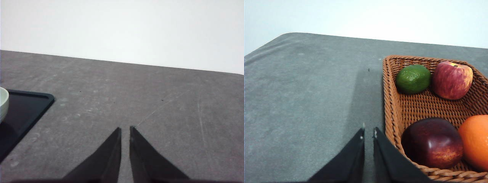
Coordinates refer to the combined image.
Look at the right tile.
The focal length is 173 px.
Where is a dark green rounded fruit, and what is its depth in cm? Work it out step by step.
Location: (413, 78)
Edge pixels: (396, 79), (429, 79)
Apparent size = 429 - 396 = 33 px
True size ≈ 6.8 cm
Distance = focal length * true size / apparent size = 173 * 6.8 / 33 = 35.6 cm
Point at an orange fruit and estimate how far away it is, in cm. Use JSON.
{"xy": [476, 141], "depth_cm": 20.1}
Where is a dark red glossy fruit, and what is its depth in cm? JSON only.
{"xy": [432, 141], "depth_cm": 18.8}
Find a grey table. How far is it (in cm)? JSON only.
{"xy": [308, 99], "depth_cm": 34.4}
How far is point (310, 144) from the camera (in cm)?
25.3
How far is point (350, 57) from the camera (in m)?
0.54
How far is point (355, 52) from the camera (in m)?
0.58
